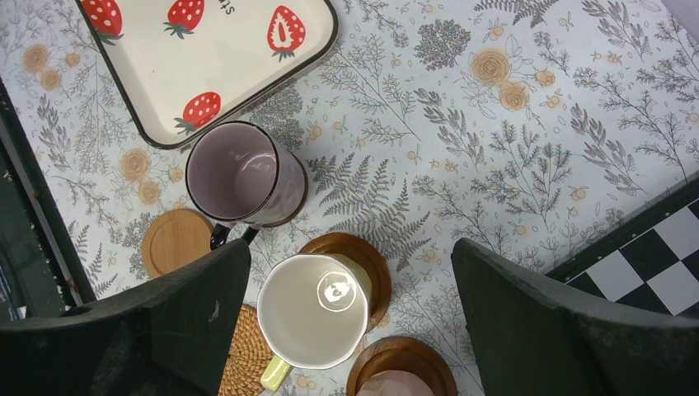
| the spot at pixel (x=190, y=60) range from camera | 43.1 centimeters |
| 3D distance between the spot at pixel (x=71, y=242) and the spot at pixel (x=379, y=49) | 43.7 centimeters |
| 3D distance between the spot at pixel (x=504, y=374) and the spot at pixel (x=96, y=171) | 49.9 centimeters |
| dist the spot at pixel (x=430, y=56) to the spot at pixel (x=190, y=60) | 28.7 centimeters |
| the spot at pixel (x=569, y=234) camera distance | 35.4 centimeters |
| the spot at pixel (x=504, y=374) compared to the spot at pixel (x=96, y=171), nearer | the spot at pixel (x=504, y=374) |
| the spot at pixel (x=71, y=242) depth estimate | 43.2 centimeters |
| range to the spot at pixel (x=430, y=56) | 39.4 centimeters |
